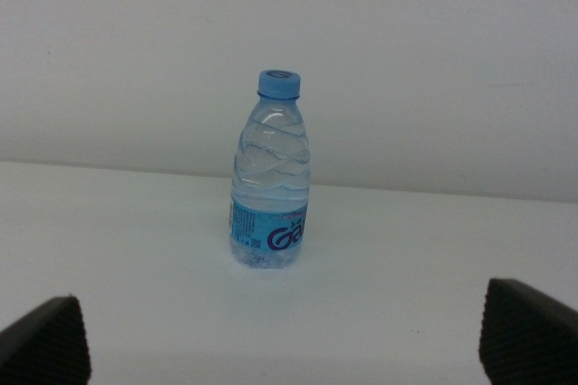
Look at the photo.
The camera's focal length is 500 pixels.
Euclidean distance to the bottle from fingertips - 27.2 centimeters
